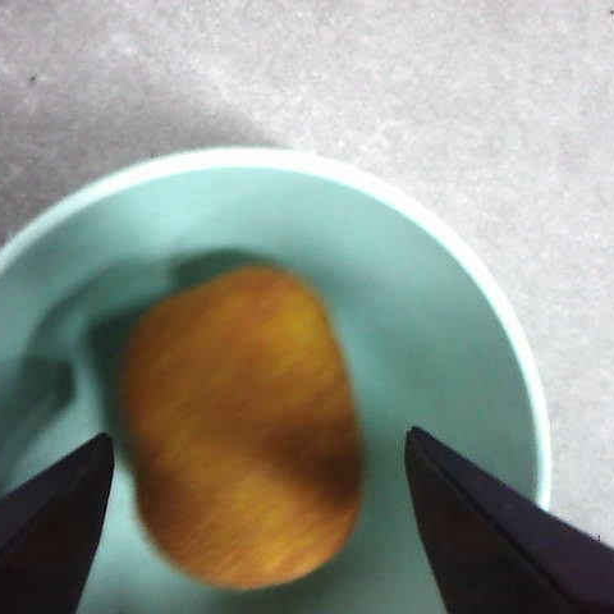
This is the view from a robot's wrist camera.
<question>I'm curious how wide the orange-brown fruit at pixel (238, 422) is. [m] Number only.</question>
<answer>0.050</answer>
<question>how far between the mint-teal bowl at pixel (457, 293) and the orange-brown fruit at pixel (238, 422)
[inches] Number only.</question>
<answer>2.1</answer>
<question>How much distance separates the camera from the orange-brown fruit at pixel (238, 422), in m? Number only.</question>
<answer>0.118</answer>
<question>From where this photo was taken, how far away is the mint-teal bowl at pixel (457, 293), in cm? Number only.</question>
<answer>12.2</answer>
